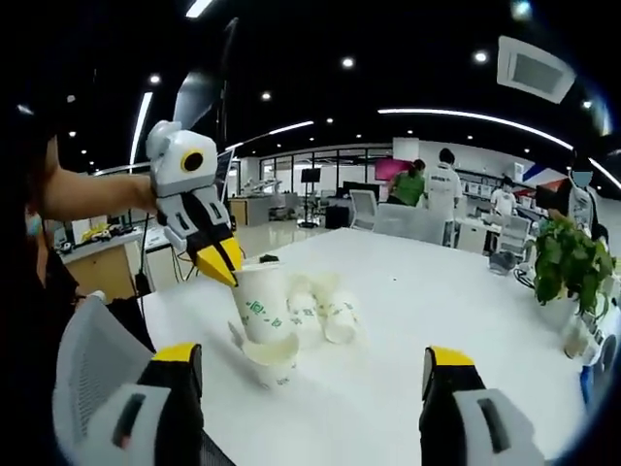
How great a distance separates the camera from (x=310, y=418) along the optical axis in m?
0.197

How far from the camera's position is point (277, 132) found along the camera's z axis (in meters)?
4.579

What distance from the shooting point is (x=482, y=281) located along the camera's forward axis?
0.554 m

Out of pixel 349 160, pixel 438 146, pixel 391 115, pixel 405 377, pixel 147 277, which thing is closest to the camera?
pixel 405 377

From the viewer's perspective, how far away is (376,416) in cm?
19.3

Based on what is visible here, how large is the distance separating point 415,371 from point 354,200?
7.176ft

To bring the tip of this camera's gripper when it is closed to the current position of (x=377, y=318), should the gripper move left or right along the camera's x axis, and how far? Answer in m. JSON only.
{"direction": "right", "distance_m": 0.136}

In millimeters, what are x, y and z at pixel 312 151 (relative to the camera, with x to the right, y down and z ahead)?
(57, -2728, 5274)

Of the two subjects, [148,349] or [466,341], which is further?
[466,341]

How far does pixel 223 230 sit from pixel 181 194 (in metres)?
0.072

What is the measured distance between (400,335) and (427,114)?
453.2 cm

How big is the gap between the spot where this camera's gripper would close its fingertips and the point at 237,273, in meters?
0.109

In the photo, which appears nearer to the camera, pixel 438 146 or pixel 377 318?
pixel 377 318

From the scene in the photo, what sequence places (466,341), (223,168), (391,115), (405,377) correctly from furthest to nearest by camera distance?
(391,115), (223,168), (466,341), (405,377)

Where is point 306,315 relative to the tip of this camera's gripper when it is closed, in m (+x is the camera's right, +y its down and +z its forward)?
(-0.019, 0.056, 0.208)

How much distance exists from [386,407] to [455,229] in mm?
2761

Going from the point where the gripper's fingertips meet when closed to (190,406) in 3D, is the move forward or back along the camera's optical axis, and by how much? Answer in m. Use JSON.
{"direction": "back", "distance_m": 0.075}

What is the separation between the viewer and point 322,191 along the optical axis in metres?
5.226

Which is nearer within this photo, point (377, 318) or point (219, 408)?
point (219, 408)

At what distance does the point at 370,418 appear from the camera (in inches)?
7.50

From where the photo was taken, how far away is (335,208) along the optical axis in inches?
175.36

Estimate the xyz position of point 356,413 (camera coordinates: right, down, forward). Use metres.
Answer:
(0.060, 0.217, 0.202)

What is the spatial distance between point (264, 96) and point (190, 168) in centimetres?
346.7

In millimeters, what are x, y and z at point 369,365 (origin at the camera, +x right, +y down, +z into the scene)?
(96, 191, 288)

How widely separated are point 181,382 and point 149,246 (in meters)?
0.555

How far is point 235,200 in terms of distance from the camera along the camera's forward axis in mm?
4921

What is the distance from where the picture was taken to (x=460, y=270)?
0.653m
